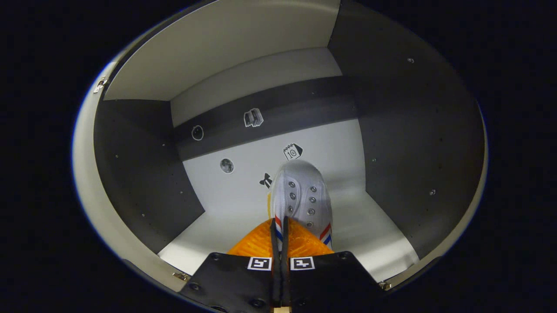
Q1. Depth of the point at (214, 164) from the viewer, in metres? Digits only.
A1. 0.328

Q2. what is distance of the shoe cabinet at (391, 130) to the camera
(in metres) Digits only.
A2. 0.148

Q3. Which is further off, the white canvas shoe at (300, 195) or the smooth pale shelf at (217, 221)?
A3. smooth pale shelf

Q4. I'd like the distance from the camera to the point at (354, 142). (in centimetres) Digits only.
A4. 27.1

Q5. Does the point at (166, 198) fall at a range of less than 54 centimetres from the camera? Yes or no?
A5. yes

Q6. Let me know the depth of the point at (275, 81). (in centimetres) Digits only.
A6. 25.7

